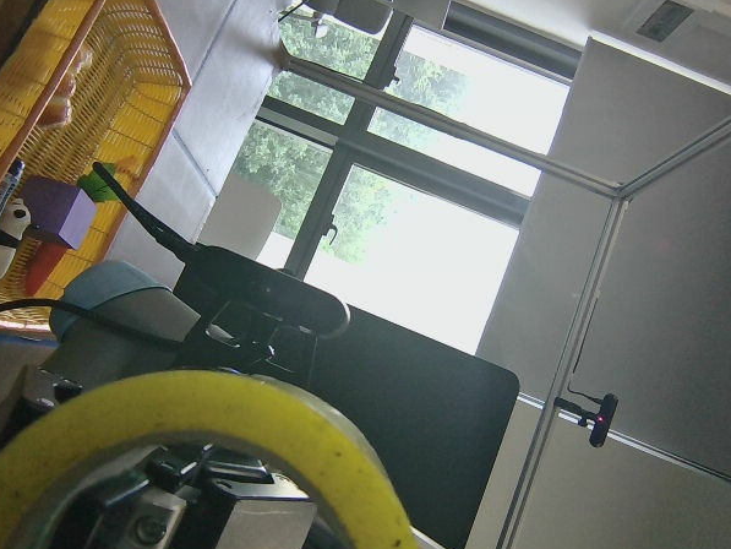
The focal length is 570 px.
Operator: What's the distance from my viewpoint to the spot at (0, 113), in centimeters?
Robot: Its depth is about 52.7 cm.
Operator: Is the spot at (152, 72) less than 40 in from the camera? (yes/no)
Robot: yes
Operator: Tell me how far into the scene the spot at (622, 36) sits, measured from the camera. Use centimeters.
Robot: I'd say 271.8 cm.
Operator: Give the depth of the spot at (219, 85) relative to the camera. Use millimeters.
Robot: Maybe 1115 mm.
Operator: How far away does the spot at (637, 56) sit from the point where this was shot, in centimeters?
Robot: Around 278.9 cm.
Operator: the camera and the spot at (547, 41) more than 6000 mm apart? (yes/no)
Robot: no
